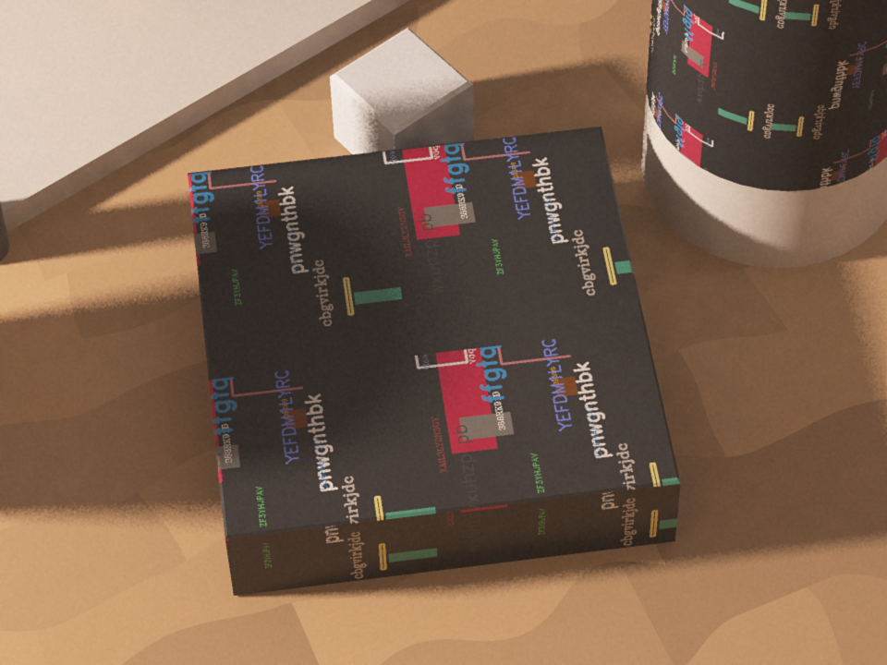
The image puts the spot at pixel (296, 370) at a depth of 85.1 centimeters.
distance from the box at (428, 362) to the spot at pixel (296, 370) is roughly 4.1 centimeters
In camera coordinates, the cube at (401, 99) has a depth of 91.7 centimeters.
Relative to the camera, the box at (428, 362) sits at a depth of 85.2 centimeters.
Looking through the camera, the spot at pixel (45, 132) is about 94.1 centimeters away.
The spot at pixel (386, 148) sits 92.0 centimeters from the camera.
Looking through the camera, the spot at pixel (115, 17) is about 97.2 centimeters away.
The camera is separated from the spot at pixel (208, 282) by 87.2 centimeters.
